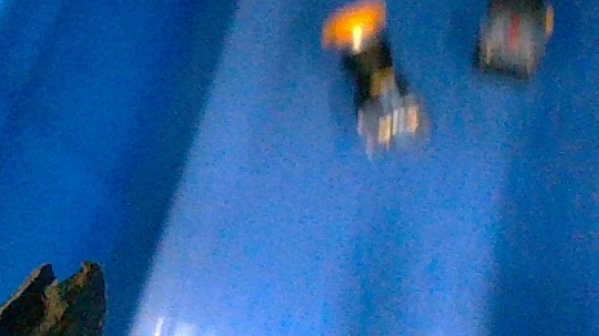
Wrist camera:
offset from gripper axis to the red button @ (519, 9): Right 11.0 cm; down 3.6 cm.
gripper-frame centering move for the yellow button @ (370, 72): Right 2.2 cm; down 6.4 cm.
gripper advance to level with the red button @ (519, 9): 27.6 cm.
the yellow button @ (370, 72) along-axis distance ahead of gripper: 24.7 cm.
